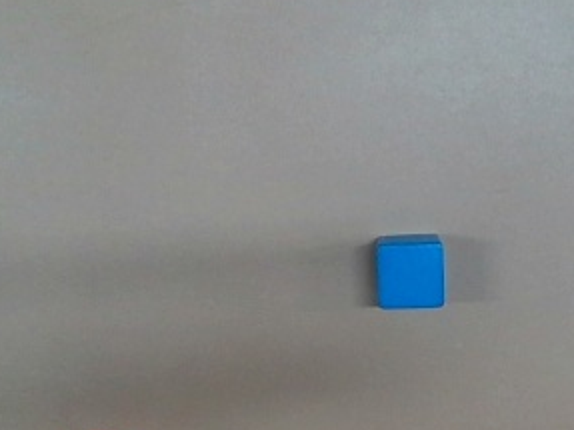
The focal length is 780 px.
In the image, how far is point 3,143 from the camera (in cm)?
65.0

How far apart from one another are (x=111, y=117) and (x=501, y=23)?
1.019ft

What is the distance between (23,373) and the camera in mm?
671

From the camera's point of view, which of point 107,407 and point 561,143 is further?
point 107,407

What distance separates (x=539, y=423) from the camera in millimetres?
618

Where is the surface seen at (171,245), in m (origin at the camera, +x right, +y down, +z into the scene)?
(-0.092, 0.026, 0.642)

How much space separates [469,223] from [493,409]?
158 millimetres

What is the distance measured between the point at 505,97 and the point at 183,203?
0.875ft

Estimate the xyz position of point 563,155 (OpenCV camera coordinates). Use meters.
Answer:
(0.216, -0.047, 0.593)

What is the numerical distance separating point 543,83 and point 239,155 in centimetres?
24.3

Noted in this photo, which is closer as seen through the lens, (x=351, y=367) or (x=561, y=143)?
(x=561, y=143)

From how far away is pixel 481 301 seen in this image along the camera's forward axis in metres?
0.614

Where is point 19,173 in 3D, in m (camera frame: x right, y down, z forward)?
(-0.212, -0.032, 0.651)

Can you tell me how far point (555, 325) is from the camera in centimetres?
60.7

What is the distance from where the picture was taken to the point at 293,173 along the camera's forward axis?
24.53 inches

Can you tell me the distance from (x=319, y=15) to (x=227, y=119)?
0.106 m

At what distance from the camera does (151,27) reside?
2.051ft

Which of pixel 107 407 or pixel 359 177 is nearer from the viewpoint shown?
pixel 359 177

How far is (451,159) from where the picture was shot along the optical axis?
1.986 feet

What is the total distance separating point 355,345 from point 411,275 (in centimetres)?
9.4

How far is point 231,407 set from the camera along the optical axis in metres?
0.651
